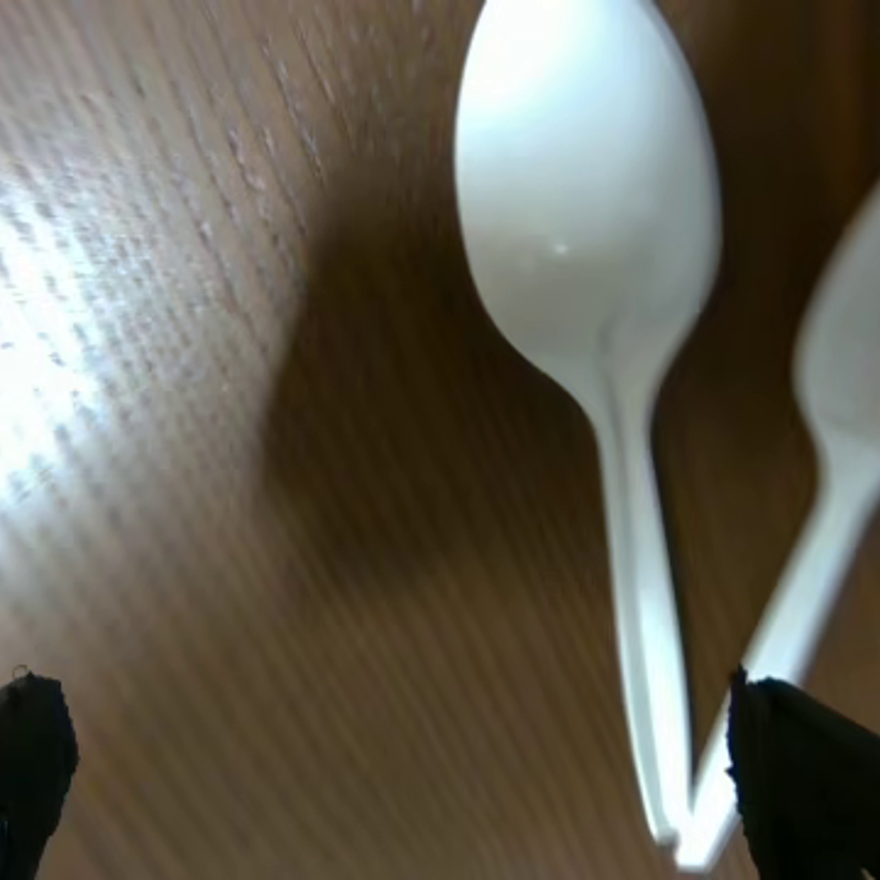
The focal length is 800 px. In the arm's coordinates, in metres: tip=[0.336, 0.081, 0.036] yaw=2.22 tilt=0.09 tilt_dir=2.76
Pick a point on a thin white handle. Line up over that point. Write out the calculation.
Thin white handle: at (803, 602)
Spot straight below the gripper: (367, 526)
Gap right in the image: about 0.082 m
Gap up in the image: about -0.017 m
Image right, in the arm's axes = (cos(yaw), sin(yaw)) = (cos(2.22), sin(2.22)) = (-0.605, 0.797)
Image up, in the arm's axes = (-sin(yaw), cos(yaw)) = (-0.797, -0.605)
Move = gap right * image right + gap up * image up = 0.082 * (-0.605, 0.797) + (-0.017) * (-0.797, -0.605) = (-0.036, 0.076) m
New position = tip + move = (0.336, 0.081) + (-0.036, 0.076) = (0.300, 0.157) m
Distance to move = sqrt((-0.036)^2 + 0.076^2) = 0.084 m
Lined up before the move (within 0.02 m)? 0.084 >= 0.02, so no
